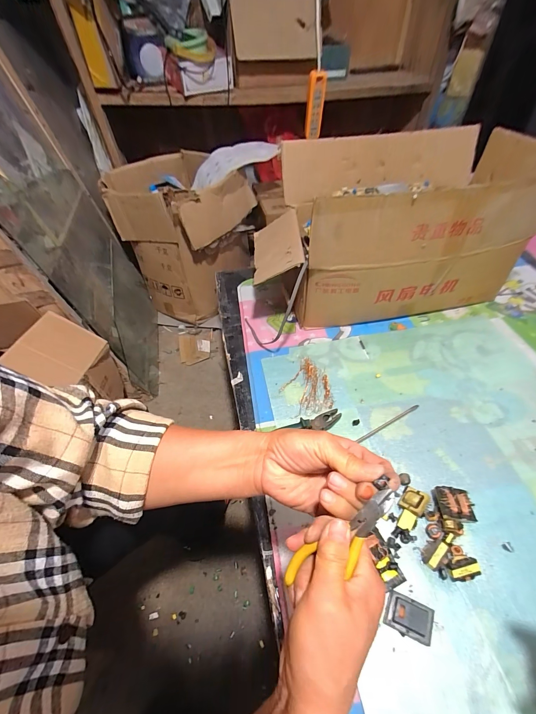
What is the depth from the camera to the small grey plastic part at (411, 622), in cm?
37.7
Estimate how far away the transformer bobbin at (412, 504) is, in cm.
46.8
